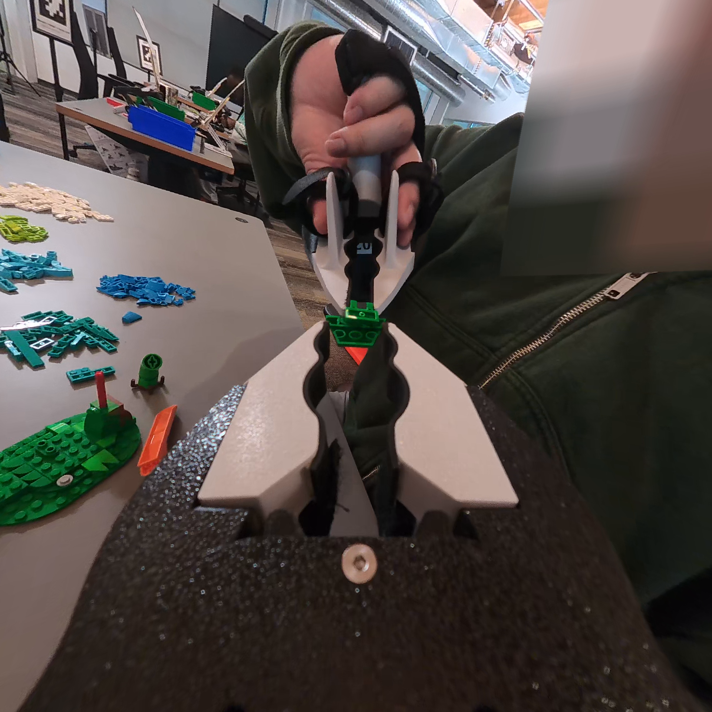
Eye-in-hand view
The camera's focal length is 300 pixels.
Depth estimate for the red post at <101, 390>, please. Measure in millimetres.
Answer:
214 millimetres
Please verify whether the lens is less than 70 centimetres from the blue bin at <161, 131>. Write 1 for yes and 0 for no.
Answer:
0
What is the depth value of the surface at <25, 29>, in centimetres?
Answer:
391.6 centimetres
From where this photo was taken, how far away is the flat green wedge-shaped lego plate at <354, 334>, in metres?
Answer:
0.146 metres
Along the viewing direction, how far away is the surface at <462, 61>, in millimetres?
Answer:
4640 millimetres
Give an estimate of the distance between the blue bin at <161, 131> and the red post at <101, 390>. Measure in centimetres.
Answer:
197.3 centimetres
